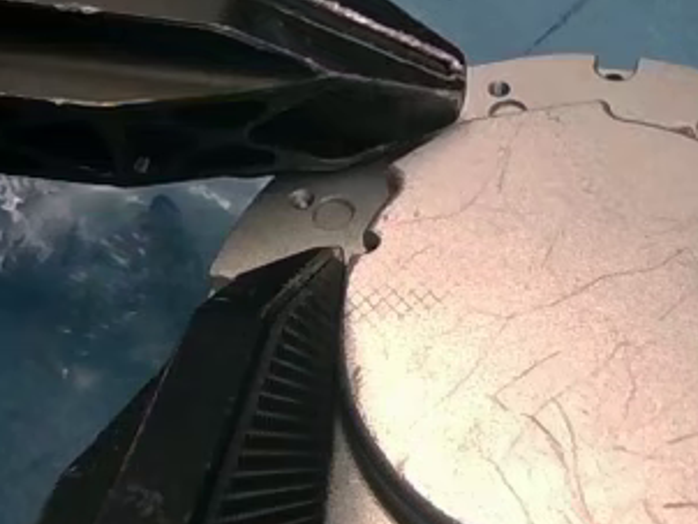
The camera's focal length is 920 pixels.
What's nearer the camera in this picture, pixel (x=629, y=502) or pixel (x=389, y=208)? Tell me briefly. Should be pixel (x=629, y=502).
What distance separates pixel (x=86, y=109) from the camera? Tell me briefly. 104 mm from the camera.
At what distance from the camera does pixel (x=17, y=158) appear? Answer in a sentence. Its depth is about 115 mm.
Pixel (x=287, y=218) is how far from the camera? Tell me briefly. Looks like 116 mm.
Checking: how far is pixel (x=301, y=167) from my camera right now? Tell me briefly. 117 mm from the camera.
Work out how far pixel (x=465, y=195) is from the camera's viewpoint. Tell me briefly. Roughly 108 mm.
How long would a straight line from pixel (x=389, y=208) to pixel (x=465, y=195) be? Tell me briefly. 9 mm or so.
